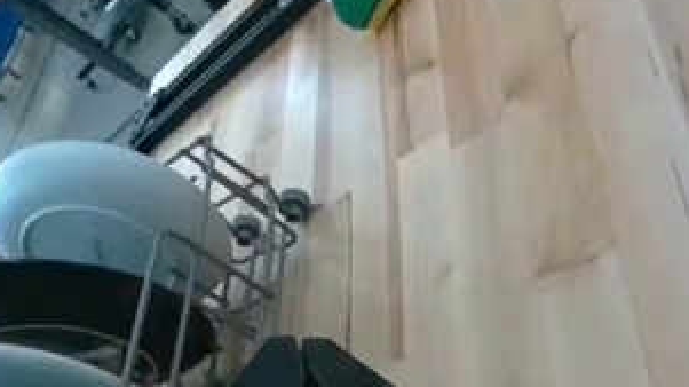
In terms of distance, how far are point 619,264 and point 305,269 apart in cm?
24.1

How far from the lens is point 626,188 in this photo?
38.7 cm

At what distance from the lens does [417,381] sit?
1.372ft

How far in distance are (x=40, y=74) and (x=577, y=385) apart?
5097 millimetres

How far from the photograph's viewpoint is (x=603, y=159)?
0.407m

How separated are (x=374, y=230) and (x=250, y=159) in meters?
0.229

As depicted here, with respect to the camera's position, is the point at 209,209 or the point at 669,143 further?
the point at 209,209

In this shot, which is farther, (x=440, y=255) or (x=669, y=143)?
(x=440, y=255)

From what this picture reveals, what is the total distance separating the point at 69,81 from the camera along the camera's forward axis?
4855mm

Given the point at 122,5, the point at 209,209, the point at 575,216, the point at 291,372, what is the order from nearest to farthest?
the point at 291,372, the point at 575,216, the point at 209,209, the point at 122,5

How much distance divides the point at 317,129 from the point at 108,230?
0.211 metres

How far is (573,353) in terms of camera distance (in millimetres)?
360

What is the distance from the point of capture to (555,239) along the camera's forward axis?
40.1 cm

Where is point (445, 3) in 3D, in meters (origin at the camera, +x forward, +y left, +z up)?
(0.588, -0.073, 0.143)

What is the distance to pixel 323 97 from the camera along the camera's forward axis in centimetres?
65.9

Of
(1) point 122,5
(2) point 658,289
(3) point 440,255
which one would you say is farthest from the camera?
(1) point 122,5

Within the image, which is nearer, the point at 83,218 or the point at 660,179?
the point at 660,179

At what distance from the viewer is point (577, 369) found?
0.353 meters

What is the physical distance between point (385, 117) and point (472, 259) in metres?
0.172

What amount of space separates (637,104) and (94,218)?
34.3 cm

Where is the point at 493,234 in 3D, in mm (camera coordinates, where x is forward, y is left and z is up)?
(435, -82, -24)

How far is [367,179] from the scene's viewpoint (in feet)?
1.806

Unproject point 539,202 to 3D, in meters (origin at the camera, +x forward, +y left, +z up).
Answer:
(0.422, -0.103, -0.006)
